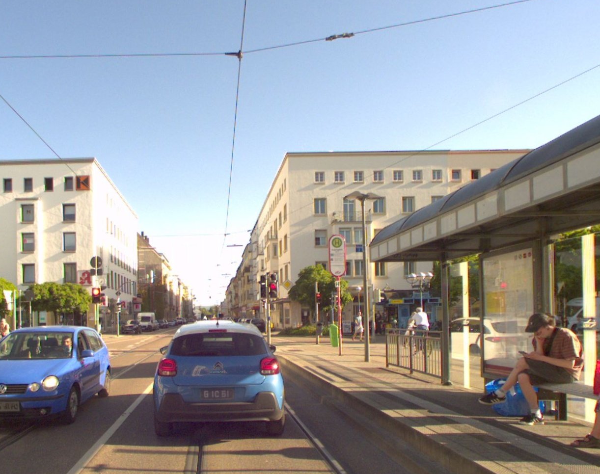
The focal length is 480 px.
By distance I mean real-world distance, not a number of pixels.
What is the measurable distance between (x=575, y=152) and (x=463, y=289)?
4629 mm

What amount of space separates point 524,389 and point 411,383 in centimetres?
313

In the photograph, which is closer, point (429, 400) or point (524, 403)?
point (524, 403)

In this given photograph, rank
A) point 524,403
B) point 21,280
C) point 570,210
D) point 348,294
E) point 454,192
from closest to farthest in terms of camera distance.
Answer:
point 570,210 < point 524,403 < point 454,192 < point 348,294 < point 21,280

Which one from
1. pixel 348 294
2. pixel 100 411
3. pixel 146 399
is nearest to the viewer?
pixel 100 411

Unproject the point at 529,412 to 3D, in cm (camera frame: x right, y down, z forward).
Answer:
(249, 197, 565)

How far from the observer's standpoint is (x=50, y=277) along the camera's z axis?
44.6 m

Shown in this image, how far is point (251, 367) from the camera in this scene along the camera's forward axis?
575 cm

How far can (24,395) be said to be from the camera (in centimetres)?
587

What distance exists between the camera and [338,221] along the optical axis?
49915mm

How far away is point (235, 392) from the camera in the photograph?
18.3 ft

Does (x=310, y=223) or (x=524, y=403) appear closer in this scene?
(x=524, y=403)

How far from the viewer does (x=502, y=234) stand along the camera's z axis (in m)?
7.73

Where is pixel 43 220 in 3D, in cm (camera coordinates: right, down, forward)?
(-2615, -193, 4543)

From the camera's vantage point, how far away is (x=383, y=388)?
7753mm

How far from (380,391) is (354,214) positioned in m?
44.4

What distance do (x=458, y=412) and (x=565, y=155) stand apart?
3.08 metres

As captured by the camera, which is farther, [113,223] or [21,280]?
[113,223]

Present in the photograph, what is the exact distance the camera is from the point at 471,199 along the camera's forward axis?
5.79 m

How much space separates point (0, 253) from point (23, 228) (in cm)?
352

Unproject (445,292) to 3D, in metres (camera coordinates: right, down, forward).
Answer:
(2.52, 1.04, 9.17)

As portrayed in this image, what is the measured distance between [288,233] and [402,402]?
44031mm

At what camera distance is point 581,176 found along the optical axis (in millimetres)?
4257
